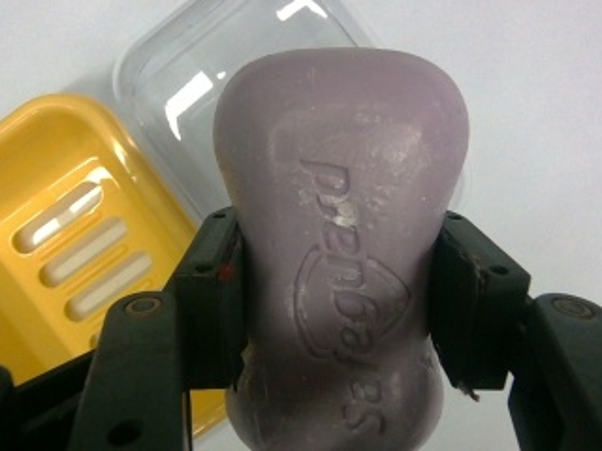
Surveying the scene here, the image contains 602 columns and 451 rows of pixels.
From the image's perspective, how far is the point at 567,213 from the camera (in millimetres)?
182

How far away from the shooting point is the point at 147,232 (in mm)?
165

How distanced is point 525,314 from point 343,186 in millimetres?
40

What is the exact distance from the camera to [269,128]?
0.251 feet

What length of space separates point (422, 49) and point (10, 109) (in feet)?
0.584

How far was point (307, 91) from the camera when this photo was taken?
0.256ft

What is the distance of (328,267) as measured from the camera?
0.078 m

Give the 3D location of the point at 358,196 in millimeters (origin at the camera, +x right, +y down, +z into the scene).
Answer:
(11, -5, 77)

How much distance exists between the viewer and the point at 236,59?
0.173 metres

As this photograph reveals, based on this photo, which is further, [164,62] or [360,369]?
[164,62]

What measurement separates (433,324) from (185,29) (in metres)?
0.155

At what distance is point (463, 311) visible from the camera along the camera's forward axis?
7.6 cm

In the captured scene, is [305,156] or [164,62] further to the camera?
[164,62]

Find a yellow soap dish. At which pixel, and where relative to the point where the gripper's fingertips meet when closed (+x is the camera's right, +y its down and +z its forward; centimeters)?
(10, 245), offset (-12.6, 0.0, 4.9)

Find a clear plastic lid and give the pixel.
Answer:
(198, 76)

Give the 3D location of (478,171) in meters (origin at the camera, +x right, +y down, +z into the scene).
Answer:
(0.078, -0.023, 0.179)

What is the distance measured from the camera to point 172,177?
17.4 cm

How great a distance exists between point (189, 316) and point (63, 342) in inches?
4.96
